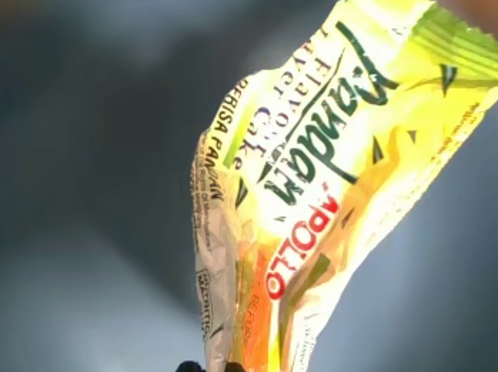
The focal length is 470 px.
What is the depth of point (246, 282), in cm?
10.1
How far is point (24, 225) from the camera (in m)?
0.159
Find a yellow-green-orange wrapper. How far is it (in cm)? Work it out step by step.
Position in the image: (353, 194)
Edges: (205, 340), (431, 0)
Size in pixels = sqrt((431 - 205)^2 + (340 - 0)^2) = 408 px
True size ≈ 8.8 cm
Distance = focal length * true size / size in pixels = 470 * 8.8 / 408 = 10.1 cm
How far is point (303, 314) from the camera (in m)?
0.106
